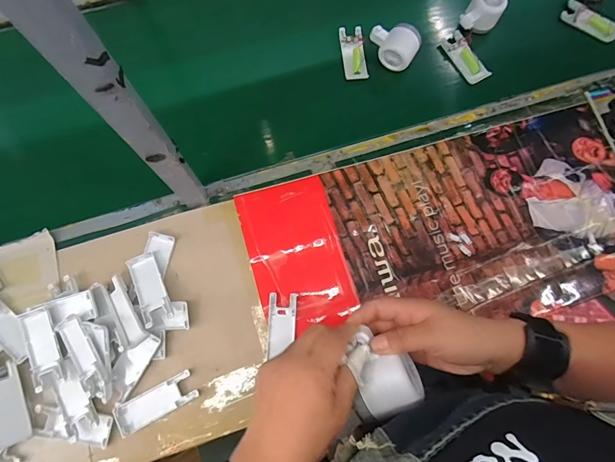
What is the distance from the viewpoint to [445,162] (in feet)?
2.020

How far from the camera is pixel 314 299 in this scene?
0.556 meters

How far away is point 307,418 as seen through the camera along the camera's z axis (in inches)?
10.52

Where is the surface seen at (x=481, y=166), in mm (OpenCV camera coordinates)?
(287, -106, 611)

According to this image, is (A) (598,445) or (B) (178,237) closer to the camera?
(A) (598,445)

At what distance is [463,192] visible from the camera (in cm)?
60.7

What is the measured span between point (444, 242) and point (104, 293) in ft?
1.667

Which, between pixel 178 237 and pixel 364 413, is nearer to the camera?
pixel 364 413

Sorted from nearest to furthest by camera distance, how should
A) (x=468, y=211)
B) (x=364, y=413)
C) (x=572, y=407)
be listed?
1. (x=572, y=407)
2. (x=364, y=413)
3. (x=468, y=211)

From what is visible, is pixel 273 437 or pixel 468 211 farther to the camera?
pixel 468 211

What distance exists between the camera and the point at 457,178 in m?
0.610

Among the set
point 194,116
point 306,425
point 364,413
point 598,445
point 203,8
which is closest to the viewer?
point 598,445

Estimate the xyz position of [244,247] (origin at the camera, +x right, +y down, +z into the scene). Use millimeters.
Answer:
(-96, 24, 563)

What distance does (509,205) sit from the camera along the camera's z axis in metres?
0.603

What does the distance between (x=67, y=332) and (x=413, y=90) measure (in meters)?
0.677

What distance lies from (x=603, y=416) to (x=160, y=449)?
503mm

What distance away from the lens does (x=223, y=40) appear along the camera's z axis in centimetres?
79.9

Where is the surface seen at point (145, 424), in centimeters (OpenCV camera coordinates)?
(-21.7, 25.8, 49.6)

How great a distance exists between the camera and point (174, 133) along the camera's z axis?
2.918 feet

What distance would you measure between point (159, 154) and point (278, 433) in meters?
0.300

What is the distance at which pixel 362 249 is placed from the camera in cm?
57.6

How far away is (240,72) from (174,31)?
154 millimetres

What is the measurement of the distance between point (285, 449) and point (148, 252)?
37.4cm
